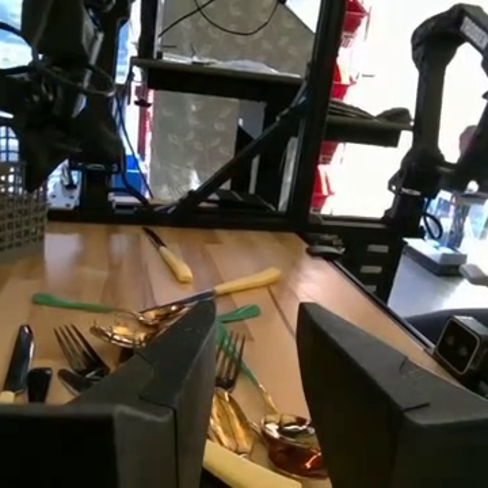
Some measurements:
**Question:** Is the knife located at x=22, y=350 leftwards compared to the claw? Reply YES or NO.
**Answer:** YES

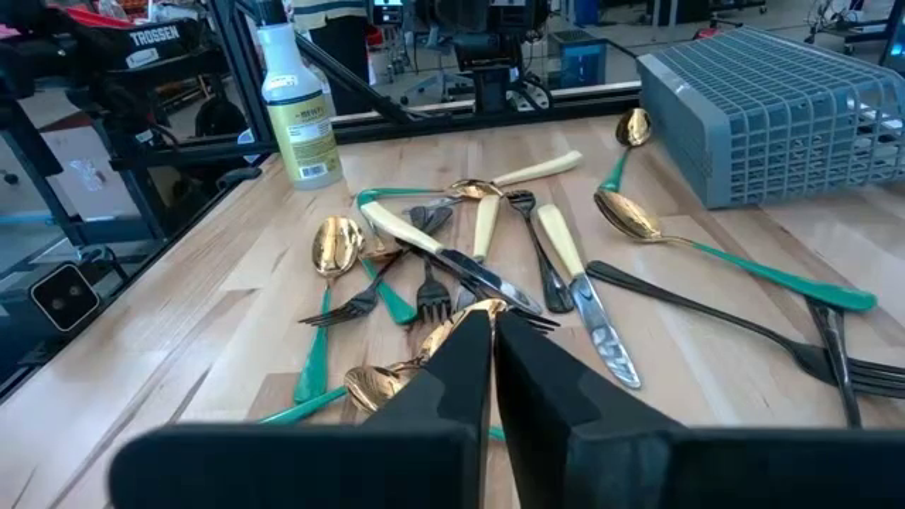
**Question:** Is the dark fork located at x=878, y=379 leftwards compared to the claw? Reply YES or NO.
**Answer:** NO

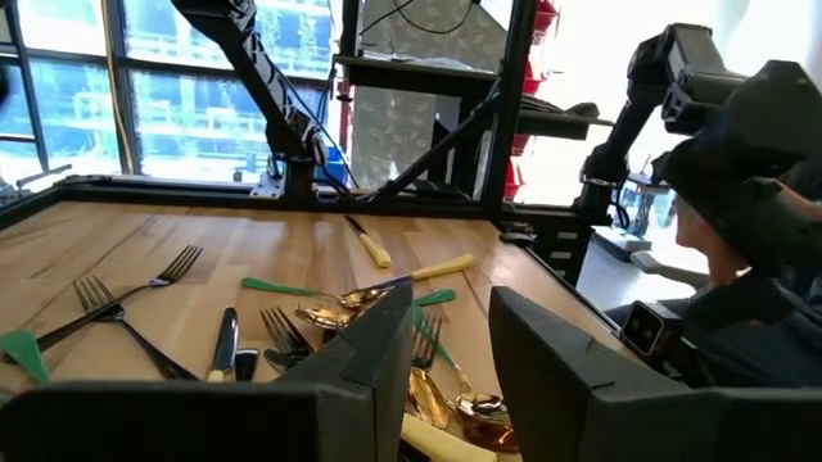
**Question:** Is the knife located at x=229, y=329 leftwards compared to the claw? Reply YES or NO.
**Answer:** YES

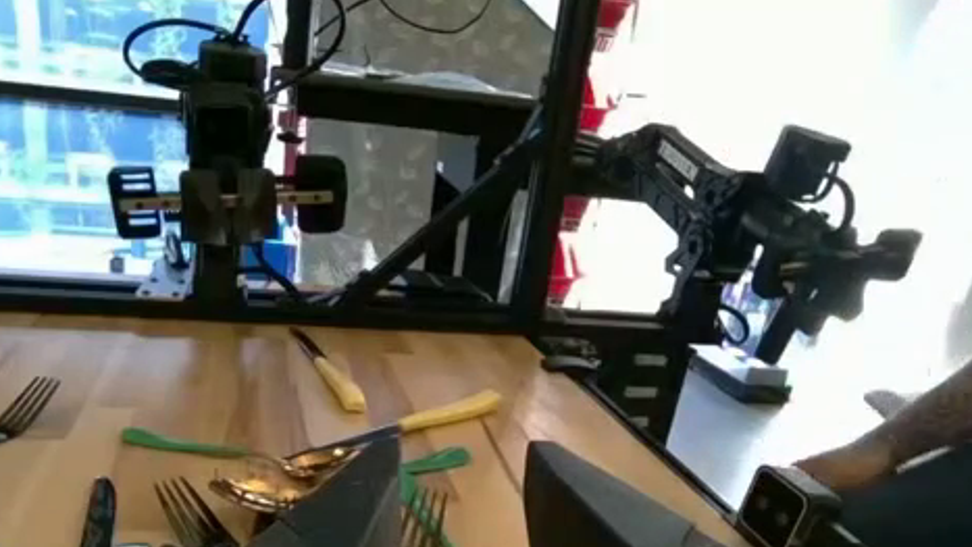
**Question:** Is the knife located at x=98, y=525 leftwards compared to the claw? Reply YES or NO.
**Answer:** YES

